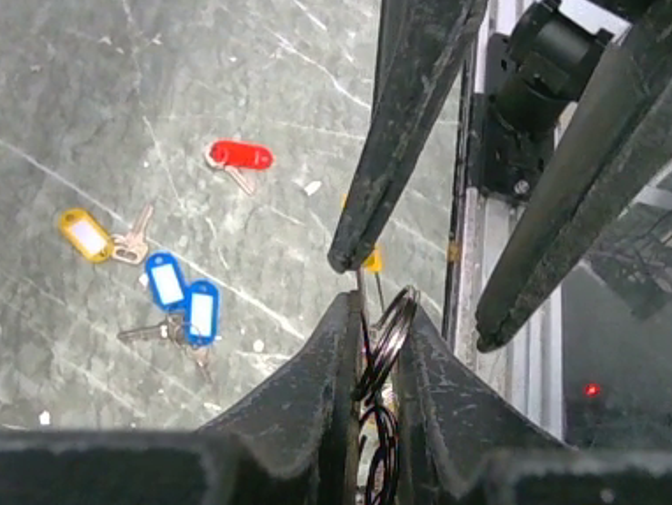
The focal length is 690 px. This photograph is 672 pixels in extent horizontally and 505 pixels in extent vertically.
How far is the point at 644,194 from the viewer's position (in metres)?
0.650

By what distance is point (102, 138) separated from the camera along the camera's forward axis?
21.75 inches

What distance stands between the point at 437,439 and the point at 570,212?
46 millimetres

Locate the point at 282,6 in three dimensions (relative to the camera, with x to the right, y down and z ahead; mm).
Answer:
(-51, -237, 657)

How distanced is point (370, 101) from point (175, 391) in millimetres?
308

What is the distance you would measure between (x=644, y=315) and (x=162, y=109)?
44.4 cm

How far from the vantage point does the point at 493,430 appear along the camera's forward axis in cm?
7.8

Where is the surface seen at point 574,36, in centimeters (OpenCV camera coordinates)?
(18.3, -16.7, 51.1)

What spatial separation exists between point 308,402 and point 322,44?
595mm

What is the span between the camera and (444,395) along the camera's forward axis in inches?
3.61

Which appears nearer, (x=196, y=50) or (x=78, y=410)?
(x=78, y=410)

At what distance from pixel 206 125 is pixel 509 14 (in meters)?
0.354

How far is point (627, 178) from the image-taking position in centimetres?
9.9

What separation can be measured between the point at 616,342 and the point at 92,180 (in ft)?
1.435

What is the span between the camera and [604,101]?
10.5cm

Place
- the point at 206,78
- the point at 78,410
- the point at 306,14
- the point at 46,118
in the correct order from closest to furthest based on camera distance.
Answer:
1. the point at 78,410
2. the point at 46,118
3. the point at 206,78
4. the point at 306,14

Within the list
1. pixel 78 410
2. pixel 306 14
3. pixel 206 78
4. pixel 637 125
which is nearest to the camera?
pixel 637 125

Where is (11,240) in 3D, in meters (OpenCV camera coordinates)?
(-0.228, -0.009, 0.500)

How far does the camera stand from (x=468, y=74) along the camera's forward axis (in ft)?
2.190

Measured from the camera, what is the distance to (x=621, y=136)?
96 mm

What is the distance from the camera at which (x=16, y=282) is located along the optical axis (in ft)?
1.598

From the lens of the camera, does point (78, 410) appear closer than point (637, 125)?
No

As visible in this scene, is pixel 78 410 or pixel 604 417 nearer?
pixel 78 410
